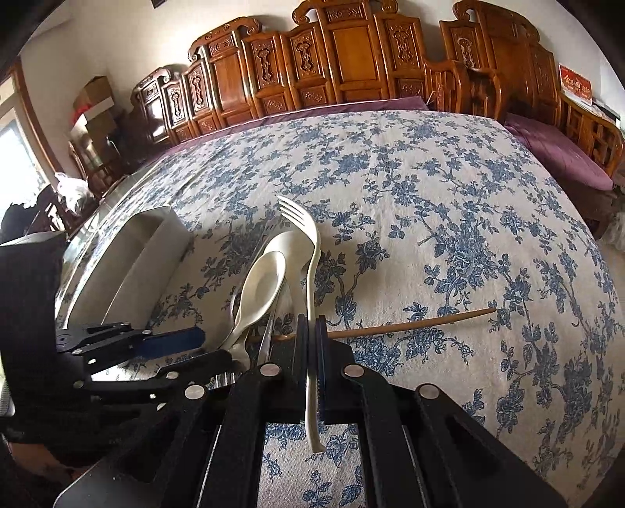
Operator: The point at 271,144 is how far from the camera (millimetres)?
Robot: About 457mm.
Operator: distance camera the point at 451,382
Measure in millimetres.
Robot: About 128mm.
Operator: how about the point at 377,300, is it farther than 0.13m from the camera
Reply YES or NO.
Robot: YES.
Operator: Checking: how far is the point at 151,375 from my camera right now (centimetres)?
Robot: About 17.9cm.
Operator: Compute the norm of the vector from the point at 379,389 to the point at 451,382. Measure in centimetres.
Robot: About 10.2cm.
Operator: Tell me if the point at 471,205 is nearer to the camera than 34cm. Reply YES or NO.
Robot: YES.
